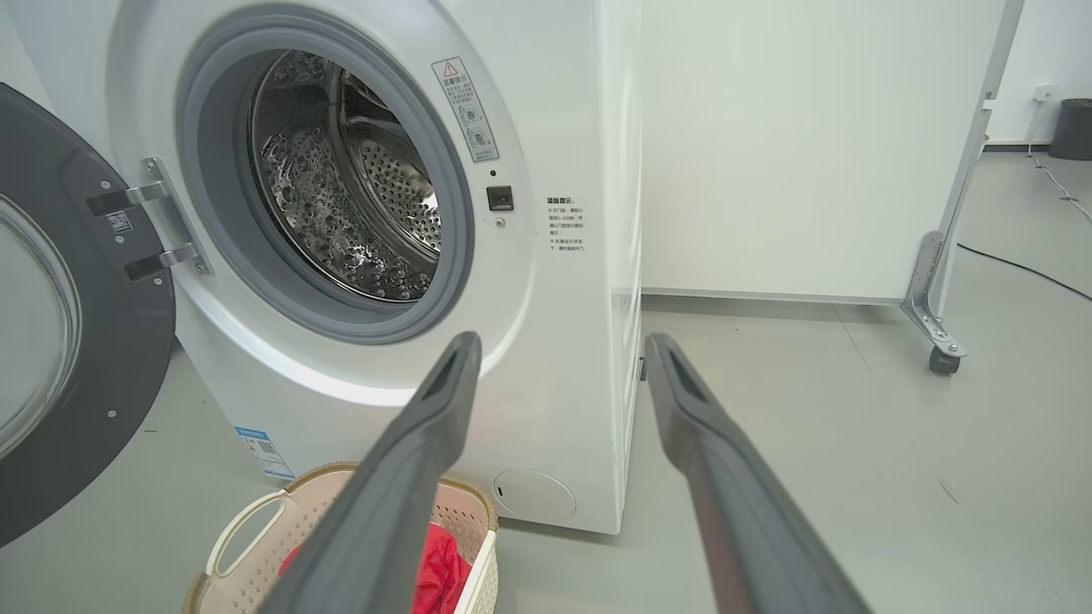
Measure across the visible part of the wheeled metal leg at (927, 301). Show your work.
True size ≈ 24.7 cm
Endpoints: (918, 250), (942, 373)
Apparent size = √((942 − 918)² + (373 − 250)²) = 125 px
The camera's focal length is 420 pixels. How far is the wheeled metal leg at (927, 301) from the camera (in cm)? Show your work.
Depth = focal length × true size ÷ apparent size = 420 × 24.7 ÷ 125 = 83.0 cm
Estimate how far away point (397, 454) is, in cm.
7.5
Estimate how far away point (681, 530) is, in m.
0.57
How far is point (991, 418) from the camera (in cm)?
68.0
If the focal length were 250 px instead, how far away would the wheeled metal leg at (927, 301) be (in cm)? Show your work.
Depth = focal length × true size ÷ apparent size = 250 × 24.7 ÷ 125 = 49.4 cm
